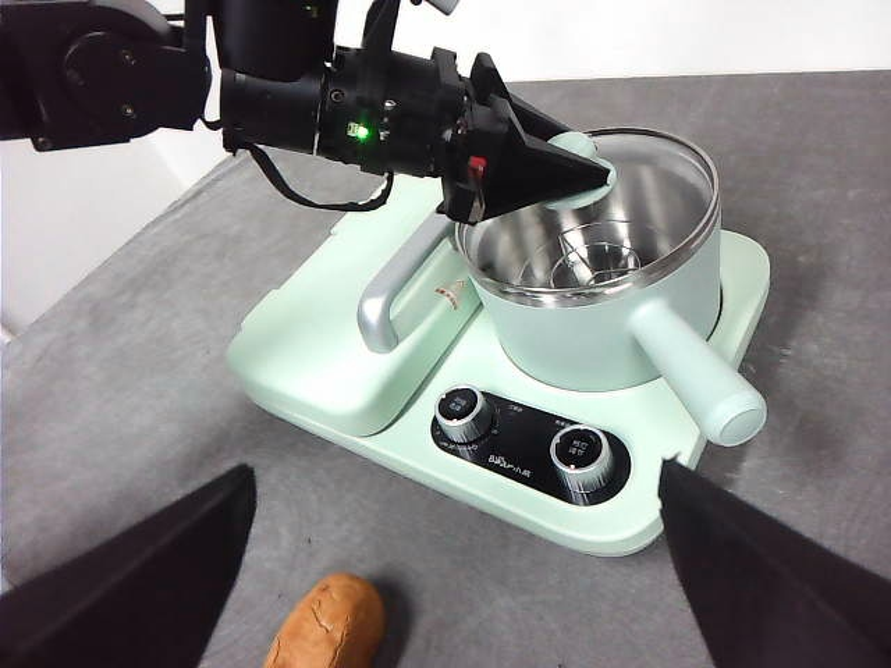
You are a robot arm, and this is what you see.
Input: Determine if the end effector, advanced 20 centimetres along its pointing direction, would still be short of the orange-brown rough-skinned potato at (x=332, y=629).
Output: no
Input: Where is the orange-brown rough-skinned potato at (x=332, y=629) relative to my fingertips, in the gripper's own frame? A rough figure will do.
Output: The hand-frame displacement from the fingertips to the orange-brown rough-skinned potato at (x=332, y=629) is 7 centimetres to the left, 21 centimetres down and 17 centimetres forward.
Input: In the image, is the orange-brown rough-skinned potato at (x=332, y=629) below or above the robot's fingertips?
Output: The orange-brown rough-skinned potato at (x=332, y=629) appears below the robot's fingertips in the image.
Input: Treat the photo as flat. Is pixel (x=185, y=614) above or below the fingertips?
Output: In the photo, pixel (x=185, y=614) is below the fingertips.
